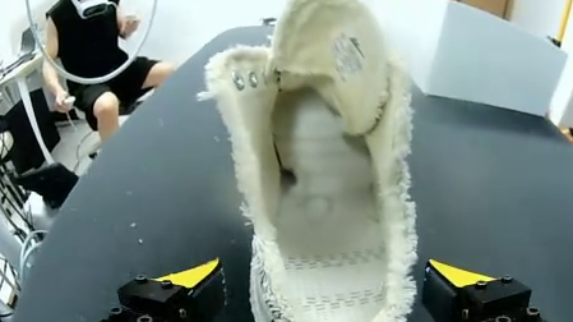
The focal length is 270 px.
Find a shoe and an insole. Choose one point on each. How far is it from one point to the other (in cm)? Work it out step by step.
Shoe: at (323, 59), depth ≈ 15.8 cm
Insole: at (329, 229), depth ≈ 15.6 cm
Difference across the image ≈ 10.4 cm
Depth difference = 15.8 - 15.6 = 0.2 cm
Total distance = √(difference across the image² + depth difference²) = √(10.4² + 0.2²) = 10.4 cm
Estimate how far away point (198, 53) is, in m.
0.43
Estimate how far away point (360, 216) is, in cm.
16.5
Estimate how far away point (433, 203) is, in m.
0.20
